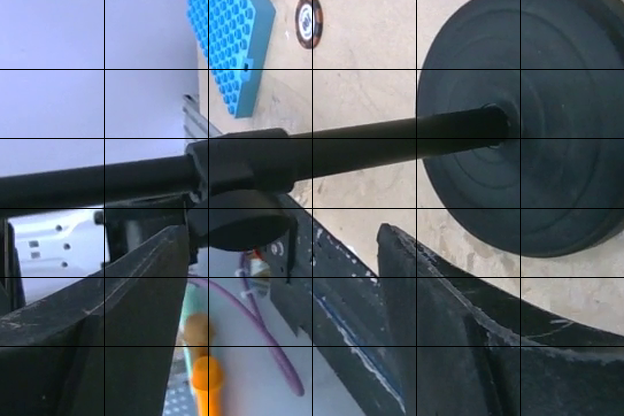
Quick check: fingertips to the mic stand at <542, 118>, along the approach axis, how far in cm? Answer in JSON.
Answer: {"result_cm": 6.1}
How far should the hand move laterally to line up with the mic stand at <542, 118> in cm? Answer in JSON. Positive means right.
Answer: {"right_cm": 9.8}
